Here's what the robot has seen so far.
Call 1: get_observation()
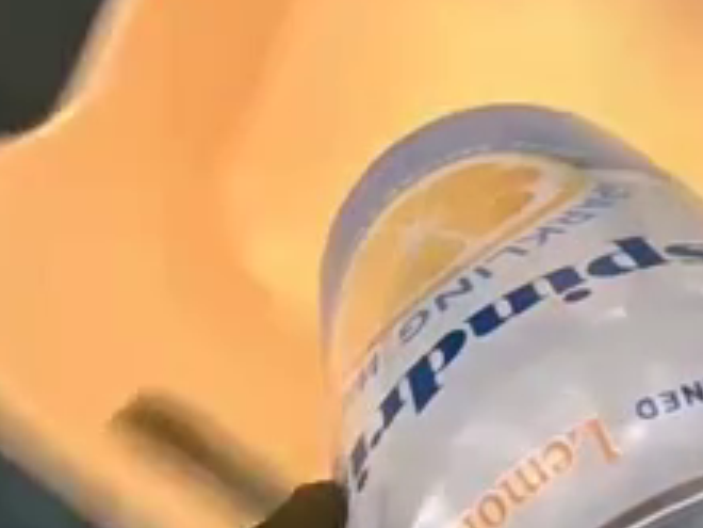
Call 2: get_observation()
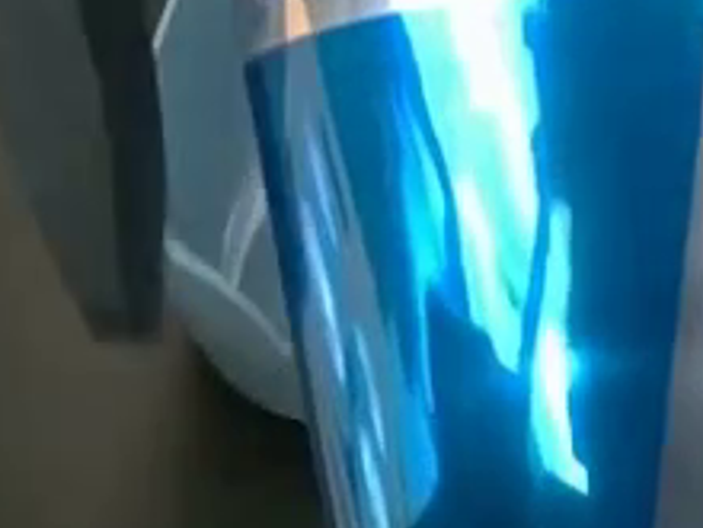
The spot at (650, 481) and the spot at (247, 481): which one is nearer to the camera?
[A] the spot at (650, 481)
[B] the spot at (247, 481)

[A] the spot at (650, 481)

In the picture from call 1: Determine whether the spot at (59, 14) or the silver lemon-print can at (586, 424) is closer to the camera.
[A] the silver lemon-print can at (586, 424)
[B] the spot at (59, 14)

[A] the silver lemon-print can at (586, 424)

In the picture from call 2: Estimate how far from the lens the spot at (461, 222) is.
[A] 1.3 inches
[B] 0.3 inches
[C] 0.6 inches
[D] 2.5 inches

[D] 2.5 inches

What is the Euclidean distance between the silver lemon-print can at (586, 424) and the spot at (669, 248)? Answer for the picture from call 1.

0.9 inches

